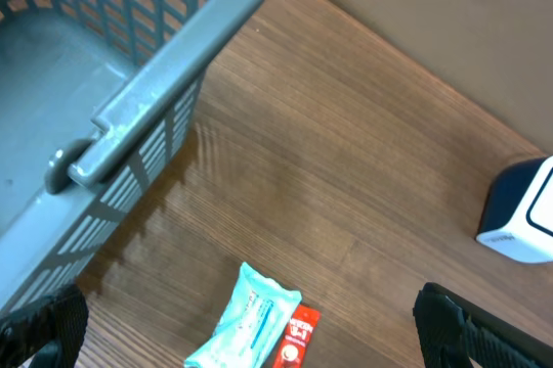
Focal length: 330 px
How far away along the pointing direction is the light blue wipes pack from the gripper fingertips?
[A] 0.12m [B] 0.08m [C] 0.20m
C
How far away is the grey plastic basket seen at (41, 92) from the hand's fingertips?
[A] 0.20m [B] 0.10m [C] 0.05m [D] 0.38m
D
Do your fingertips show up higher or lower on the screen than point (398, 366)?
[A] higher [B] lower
A
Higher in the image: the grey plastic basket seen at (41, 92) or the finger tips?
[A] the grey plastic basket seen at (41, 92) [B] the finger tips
A
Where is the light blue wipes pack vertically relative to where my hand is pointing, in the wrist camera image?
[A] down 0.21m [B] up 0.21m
A
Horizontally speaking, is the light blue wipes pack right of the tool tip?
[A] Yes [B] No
A
